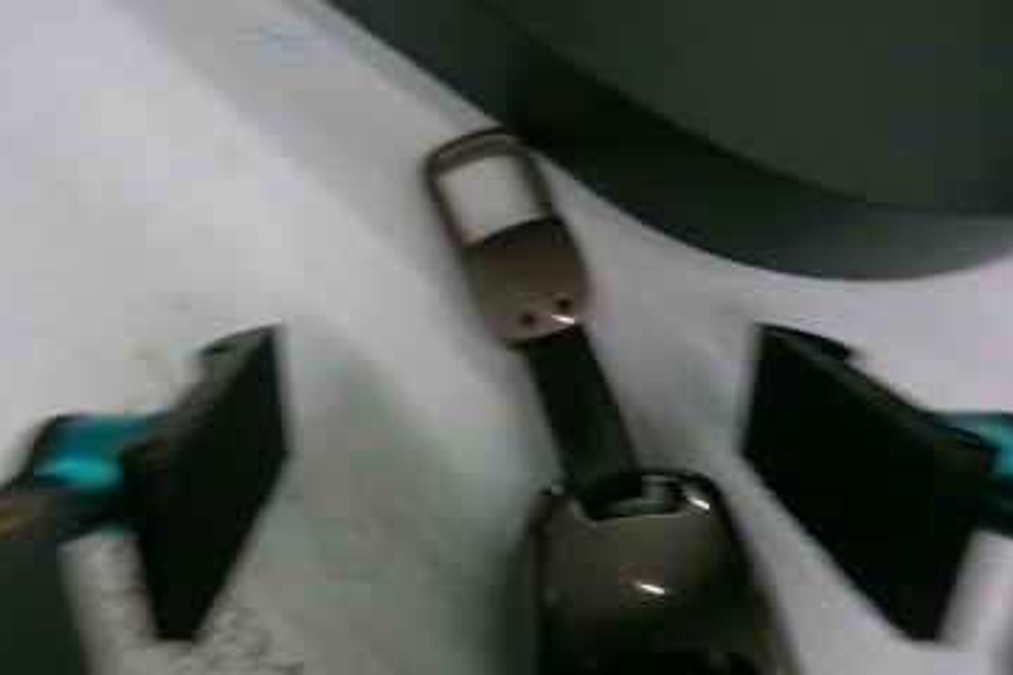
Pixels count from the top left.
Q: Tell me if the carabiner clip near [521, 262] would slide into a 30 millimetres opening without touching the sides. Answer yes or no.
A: yes
